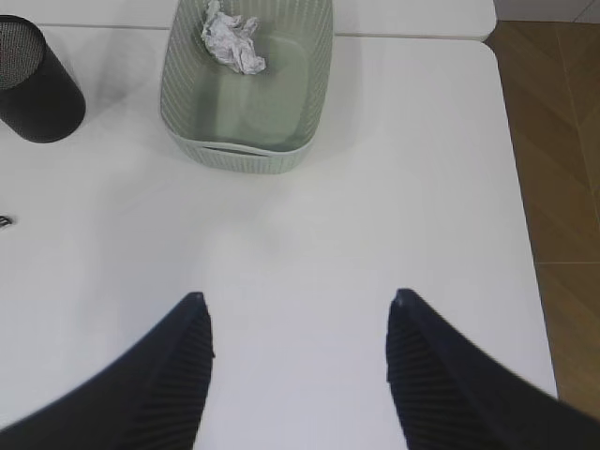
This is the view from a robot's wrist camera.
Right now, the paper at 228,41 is 42.5 cm from the gripper tips.
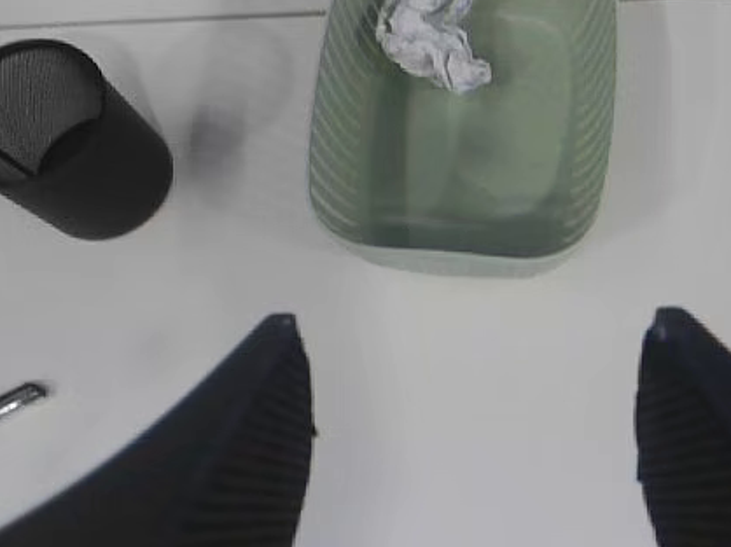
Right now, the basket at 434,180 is 40.1 cm from the gripper tips.
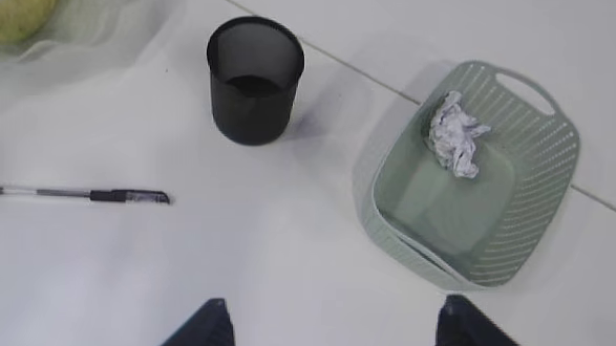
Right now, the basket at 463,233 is 44.1 cm from the gripper tips.
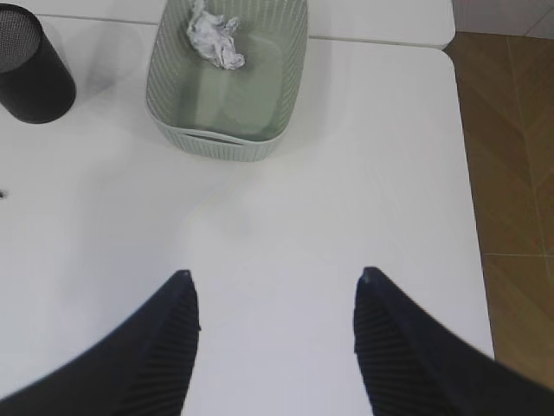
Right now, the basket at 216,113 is 42.5 cm from the gripper tips.
